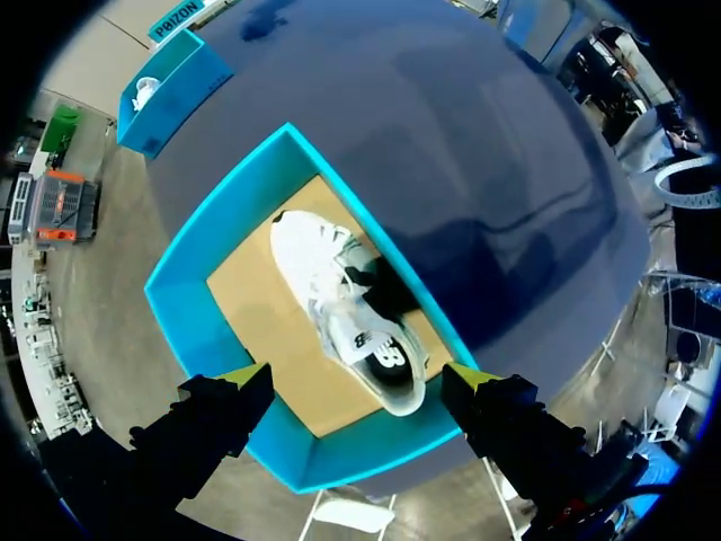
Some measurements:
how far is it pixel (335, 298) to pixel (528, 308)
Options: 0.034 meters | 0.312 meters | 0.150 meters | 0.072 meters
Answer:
0.312 meters
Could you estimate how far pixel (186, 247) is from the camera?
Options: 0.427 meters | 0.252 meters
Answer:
0.252 meters
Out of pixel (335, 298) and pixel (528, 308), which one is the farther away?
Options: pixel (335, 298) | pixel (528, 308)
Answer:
pixel (528, 308)
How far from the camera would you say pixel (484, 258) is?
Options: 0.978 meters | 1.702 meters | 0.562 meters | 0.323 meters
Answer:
0.323 meters
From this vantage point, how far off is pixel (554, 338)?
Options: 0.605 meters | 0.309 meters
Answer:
0.309 meters
